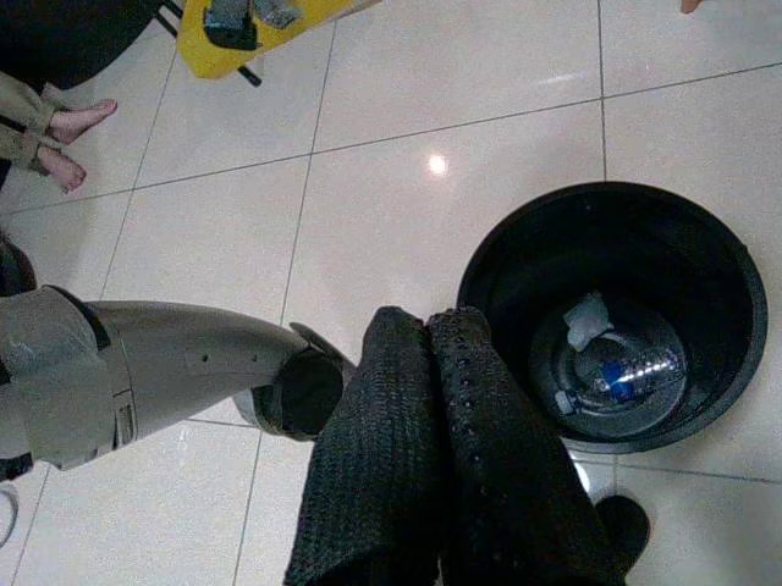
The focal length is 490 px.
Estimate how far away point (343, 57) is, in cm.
103.0
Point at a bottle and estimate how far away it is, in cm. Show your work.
Pixel: (623, 381)
Edge pixels: (557, 401), (681, 365)
Apparent size = sqrt((681 - 557)**2 + (401 - 365)**2) = 129 px
Physical size ~ 15.3 cm
Distance from the camera = focal length * physical size / apparent size = 490 * 15.3 / 129 = 58.1 cm
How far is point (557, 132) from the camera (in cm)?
78.2
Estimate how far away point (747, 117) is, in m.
0.66
